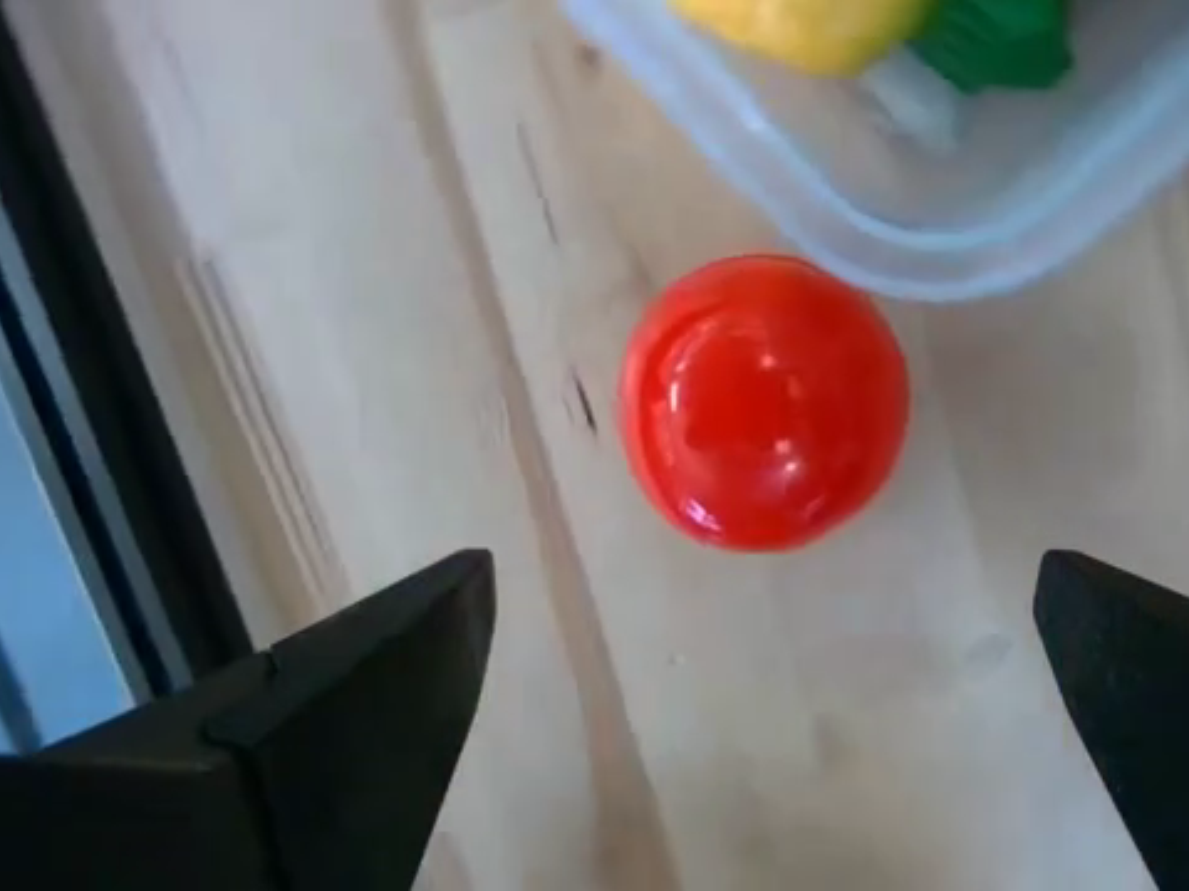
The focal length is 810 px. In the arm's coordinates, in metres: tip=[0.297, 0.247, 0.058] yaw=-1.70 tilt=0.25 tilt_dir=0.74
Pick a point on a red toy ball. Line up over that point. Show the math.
Red toy ball: pixel (764, 404)
Spot straight below the gripper: (807, 527)
Error right in the image ≈ -0.008 m
Error up in the image ≈ 0.022 m
Image right, in the arm's axes = (cos(yaw), sin(yaw)) = (cos(-1.70), sin(-1.70)) = (-0.129, -0.992)
Image up, in the arm's axes = (-sin(yaw), cos(yaw)) = (0.992, -0.129)
Move = error right · image right + error up · image up = -0.008 · (-0.129, -0.992) + 0.022 · (0.992, -0.129) = (0.023, 0.005) m
New position = tip + move = (0.297, 0.247) + (0.023, 0.005) = (0.320, 0.252) m
Length of the move = √(0.023² + 0.005²) = 0.024 m
Lined up before the move (within 0.02 m)? 0.024 ≥ 0.02, so no
